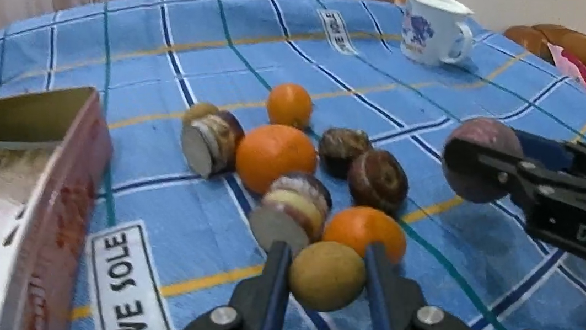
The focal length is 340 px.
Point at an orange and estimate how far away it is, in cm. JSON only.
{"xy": [271, 151], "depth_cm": 18.0}
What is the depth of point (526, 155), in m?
0.18
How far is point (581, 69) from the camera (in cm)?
187.5
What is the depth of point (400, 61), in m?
0.45
